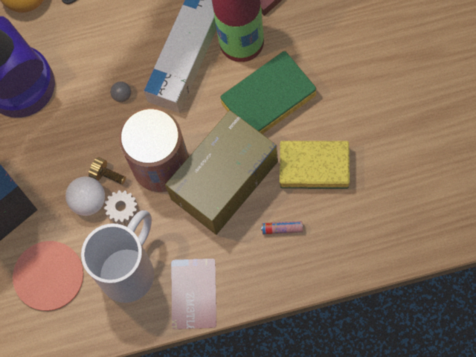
Need depth of the card at column 193, row 294 from the camera.
Options: 5 ft | 3 ft
5 ft
depth of the gear at column 119, row 201
Options: 5 ft | 7 ft
5 ft
Checking: how far is the sponge at column 314, row 164 from my camera right now?
Options: 1 ft | 5 ft | 8 ft | 3 ft
5 ft
Find the distance between the surface at column 140, row 181 and the camera.
Options: 5 ft | 3 ft | 2 ft | 1 ft
5 ft
farther from camera: the surface at column 235, row 90 or the surface at column 311, row 341?
Options: the surface at column 311, row 341 | the surface at column 235, row 90
the surface at column 311, row 341
